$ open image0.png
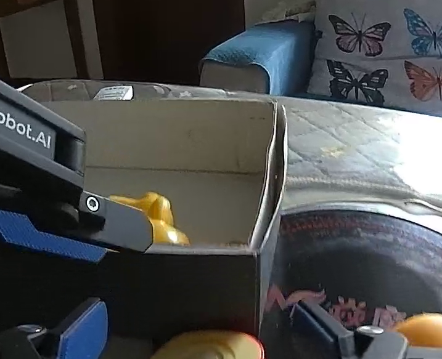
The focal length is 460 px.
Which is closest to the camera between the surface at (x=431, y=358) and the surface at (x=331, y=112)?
the surface at (x=431, y=358)
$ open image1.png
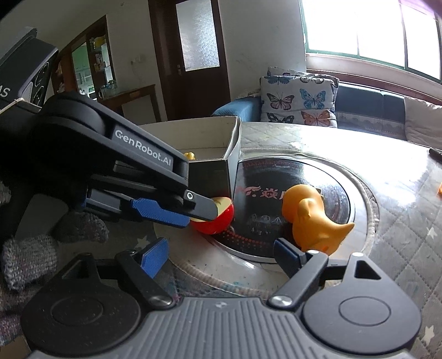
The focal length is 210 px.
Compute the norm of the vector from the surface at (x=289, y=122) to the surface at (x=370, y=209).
1.338 meters
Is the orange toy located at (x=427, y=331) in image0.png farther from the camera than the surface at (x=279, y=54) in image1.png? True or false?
false
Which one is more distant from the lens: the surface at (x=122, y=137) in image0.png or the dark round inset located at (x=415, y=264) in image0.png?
the surface at (x=122, y=137) in image0.png
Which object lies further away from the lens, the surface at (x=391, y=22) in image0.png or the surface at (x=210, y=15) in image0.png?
the surface at (x=210, y=15) in image0.png
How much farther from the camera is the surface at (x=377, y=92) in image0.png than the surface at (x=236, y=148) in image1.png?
1.147 meters
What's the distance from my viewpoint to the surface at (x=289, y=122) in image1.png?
1.414 meters
